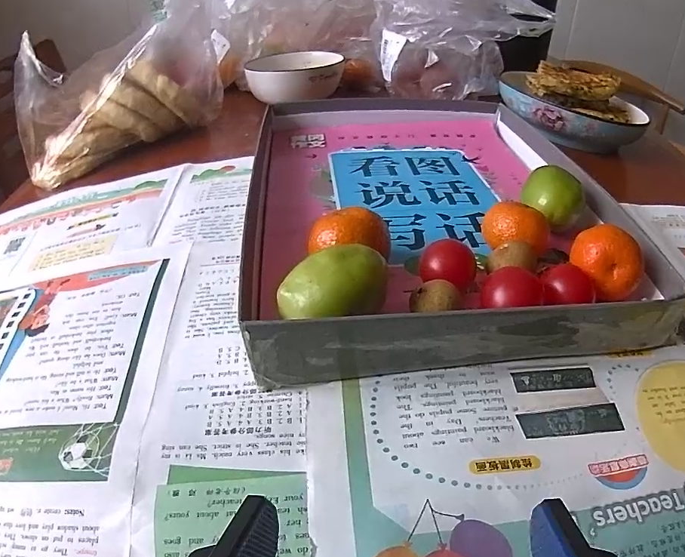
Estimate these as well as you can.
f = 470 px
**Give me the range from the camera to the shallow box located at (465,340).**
0.191 meters

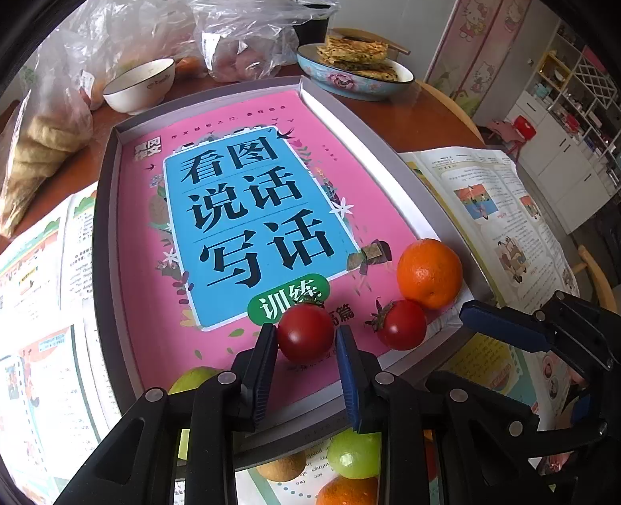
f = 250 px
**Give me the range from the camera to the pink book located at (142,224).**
0.153 meters

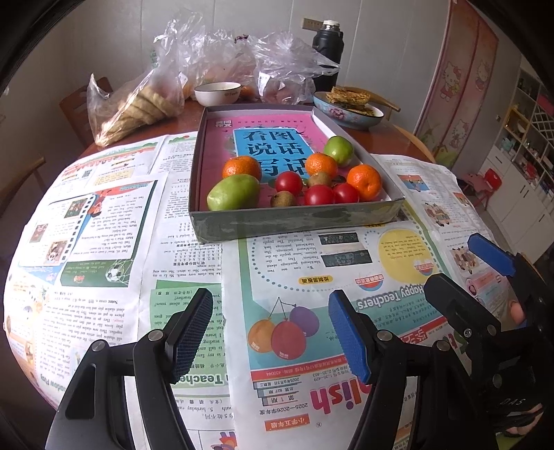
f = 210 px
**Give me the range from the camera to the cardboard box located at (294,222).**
0.192 meters

